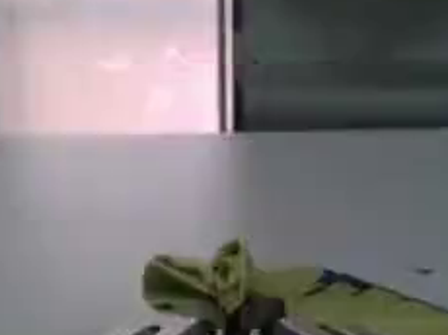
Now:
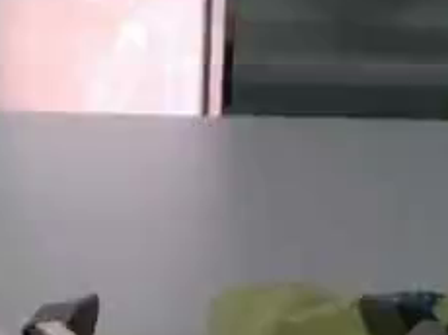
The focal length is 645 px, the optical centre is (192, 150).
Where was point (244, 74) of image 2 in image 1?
[255, 108]
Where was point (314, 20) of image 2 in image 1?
[326, 59]
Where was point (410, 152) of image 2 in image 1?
[405, 154]
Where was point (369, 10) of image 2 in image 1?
[380, 47]
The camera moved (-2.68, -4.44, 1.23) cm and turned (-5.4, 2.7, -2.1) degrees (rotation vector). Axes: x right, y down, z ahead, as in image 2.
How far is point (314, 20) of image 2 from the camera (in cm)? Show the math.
Same point in image 1: (326, 59)
Lens distortion: small
Corrected for the turn = (326, 59) rotated by (5.4, -2.7, 2.1) degrees = (301, 2)
Shift in y = 2 - 20 = -18 px
Pixels from centre = 2 - 150 = -148 px
Depth = (focal length × move down - pixels from centre × move ahead) / shift = (645 × (-4.44) - (-148) × 1.23) / (-18) = (-2863.8 - (-182.04)) / (-18) = -2681.76 / (-18) = 149.0 cm
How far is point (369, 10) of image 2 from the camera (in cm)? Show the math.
Same point in image 1: (380, 47)
Lens distortion: small
Corrected for the turn = (380, 47) rotated by (5.4, -2.7, 2.1) degrees = (355, -8)
Shift in y = -8 - 10 = -18 px
Pixels from centre = -8 - 150 = -158 px
Depth = (focal length × move down - pixels from centre × move ahead) / shift = (645 × (-4.44) - (-158) × 1.23) / (-18) = (-2863.8 - (-194.34)) / (-18) = -2669.46 / (-18) = 148.3 cm
